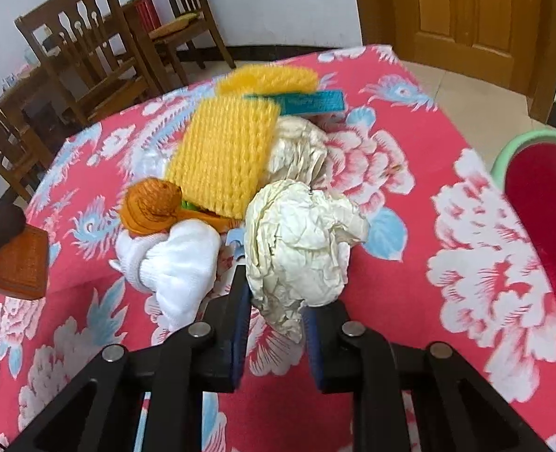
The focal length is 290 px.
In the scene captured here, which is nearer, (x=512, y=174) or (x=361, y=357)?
(x=361, y=357)

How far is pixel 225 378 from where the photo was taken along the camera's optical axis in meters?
0.07

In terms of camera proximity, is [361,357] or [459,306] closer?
[361,357]

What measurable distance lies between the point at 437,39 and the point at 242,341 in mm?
1604

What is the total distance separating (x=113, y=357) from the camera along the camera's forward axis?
0.06 m

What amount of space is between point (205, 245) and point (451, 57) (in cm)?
158.0

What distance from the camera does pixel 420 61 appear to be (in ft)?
4.04

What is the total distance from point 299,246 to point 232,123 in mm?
114

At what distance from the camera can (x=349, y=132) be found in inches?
9.39

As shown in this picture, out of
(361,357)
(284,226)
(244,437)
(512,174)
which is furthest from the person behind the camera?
(512,174)

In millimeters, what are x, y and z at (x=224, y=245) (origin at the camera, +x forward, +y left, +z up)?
(196, 37, -14)

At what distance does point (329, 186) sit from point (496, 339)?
0.15 metres

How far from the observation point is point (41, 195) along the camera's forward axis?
33.5 centimetres

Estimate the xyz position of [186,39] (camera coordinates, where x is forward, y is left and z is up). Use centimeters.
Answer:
(136.5, 53.9, 108.0)

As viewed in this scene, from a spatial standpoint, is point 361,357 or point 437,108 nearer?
point 361,357

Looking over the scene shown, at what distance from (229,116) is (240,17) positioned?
178.2cm

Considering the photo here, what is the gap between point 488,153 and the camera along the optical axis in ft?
2.75

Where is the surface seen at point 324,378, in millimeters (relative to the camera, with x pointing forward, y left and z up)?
(68, -12, -40)

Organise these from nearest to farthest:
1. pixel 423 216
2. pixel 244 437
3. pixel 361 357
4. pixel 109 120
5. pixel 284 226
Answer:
1. pixel 361 357
2. pixel 284 226
3. pixel 244 437
4. pixel 423 216
5. pixel 109 120

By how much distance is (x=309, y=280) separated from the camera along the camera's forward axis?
0.10 metres

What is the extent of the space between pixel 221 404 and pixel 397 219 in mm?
157

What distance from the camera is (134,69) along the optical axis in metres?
1.00

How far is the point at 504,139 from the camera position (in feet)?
2.77
